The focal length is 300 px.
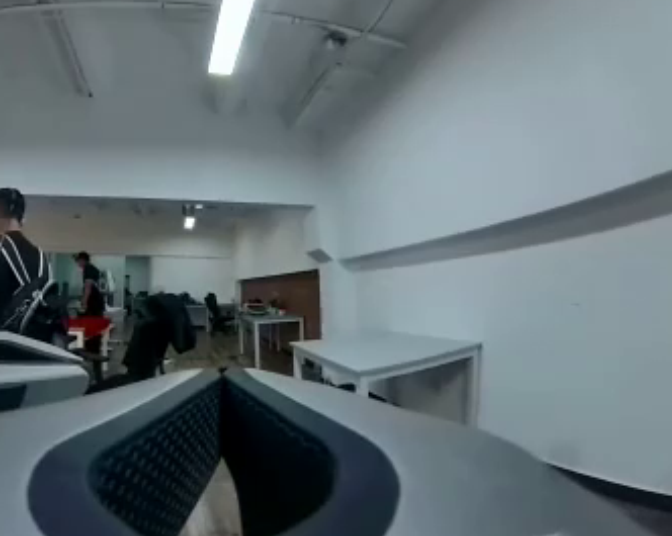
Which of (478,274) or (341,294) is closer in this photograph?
(478,274)

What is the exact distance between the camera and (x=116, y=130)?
248.3cm

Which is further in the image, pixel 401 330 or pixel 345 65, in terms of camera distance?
pixel 401 330

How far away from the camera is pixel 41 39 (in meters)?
1.388

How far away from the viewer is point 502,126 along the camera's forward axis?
1.728 m

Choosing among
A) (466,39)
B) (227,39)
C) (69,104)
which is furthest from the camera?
(69,104)

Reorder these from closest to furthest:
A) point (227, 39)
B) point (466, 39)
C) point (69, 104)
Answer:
point (227, 39), point (466, 39), point (69, 104)

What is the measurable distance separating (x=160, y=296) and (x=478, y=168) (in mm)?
2245

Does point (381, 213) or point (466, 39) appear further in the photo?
point (381, 213)

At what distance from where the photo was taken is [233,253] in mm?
5355

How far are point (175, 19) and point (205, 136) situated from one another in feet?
4.586

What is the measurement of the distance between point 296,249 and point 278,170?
4.993ft

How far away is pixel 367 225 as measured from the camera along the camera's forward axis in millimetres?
3045

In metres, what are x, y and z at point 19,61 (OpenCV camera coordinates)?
(-2.995, -2.044, 1.479)

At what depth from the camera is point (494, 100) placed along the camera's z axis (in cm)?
173.3

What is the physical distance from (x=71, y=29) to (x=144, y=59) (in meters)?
0.757

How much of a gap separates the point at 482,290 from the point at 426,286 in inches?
21.40

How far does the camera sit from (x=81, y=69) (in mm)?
1848

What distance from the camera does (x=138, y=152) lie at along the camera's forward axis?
261.1 cm

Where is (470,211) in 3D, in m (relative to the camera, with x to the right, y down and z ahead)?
(0.889, -0.344, 2.028)

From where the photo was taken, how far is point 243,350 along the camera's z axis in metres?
5.299

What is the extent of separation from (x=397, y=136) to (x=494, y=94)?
94.6 centimetres

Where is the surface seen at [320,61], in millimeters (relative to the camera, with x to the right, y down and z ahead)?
(-33, -1937, 2549)
